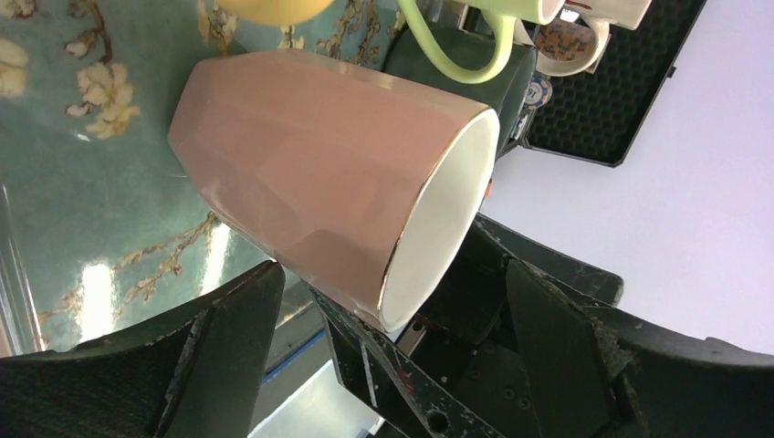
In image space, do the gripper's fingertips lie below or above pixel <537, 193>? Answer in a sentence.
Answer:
The gripper's fingertips appear below pixel <537, 193> in the shot.
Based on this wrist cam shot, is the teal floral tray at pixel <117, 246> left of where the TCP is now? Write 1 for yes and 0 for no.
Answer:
1
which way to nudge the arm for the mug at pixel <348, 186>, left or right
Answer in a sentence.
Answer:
For the mug at pixel <348, 186>, it's left.
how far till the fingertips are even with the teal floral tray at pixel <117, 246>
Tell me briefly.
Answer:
0.012 meters in the pointing direction.
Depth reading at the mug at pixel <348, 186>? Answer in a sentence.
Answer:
That's 0.117 meters.
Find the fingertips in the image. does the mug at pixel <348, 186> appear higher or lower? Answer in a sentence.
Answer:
The mug at pixel <348, 186> is higher in the image.
